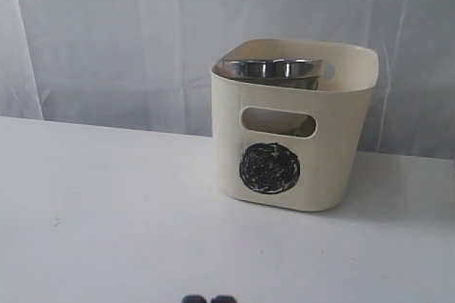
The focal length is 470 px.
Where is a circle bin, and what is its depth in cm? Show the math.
Pixel: (290, 169)
Opposite edges: (212, 118), (361, 130)
Size in pixels = √((361 - 212)² + (130 - 118)²) = 149 px
Physical size ≈ 18.0 cm
Depth = focal length × physical size / size in pixels = 470 × 18.0 / 149 = 56.8 cm
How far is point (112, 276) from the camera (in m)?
0.464
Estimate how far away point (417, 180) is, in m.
0.683
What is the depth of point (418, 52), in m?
0.745
